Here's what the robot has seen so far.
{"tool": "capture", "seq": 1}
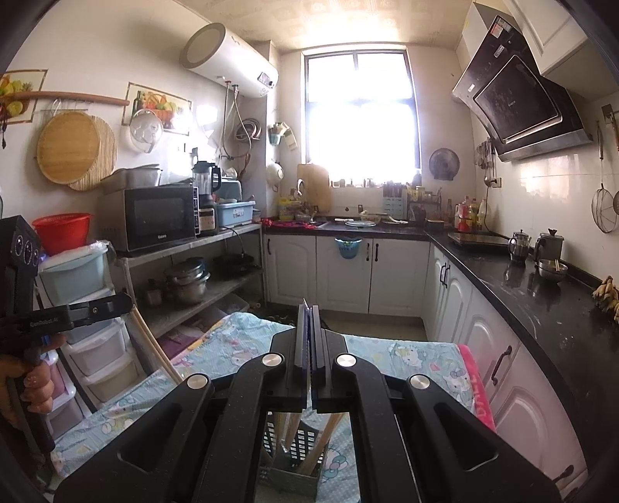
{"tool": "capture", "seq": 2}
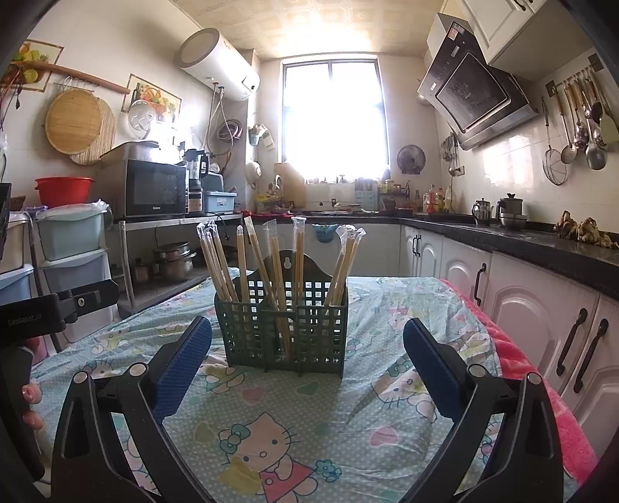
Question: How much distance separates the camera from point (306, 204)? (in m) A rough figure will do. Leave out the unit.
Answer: 2.3

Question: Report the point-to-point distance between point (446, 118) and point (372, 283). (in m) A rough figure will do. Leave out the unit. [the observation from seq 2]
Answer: 1.6

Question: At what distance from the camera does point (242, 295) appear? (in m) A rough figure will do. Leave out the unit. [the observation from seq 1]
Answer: 1.8

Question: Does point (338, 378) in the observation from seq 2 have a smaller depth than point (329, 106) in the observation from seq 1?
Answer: Yes

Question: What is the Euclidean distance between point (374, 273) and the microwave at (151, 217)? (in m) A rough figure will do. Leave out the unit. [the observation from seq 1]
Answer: 1.4

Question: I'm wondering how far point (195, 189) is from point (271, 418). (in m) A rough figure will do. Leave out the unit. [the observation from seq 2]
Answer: 1.4

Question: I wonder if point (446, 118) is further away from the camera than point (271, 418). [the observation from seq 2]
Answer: Yes

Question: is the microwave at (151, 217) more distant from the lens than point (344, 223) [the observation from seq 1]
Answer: No

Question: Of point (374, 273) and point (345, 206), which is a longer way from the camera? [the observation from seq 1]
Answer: point (345, 206)

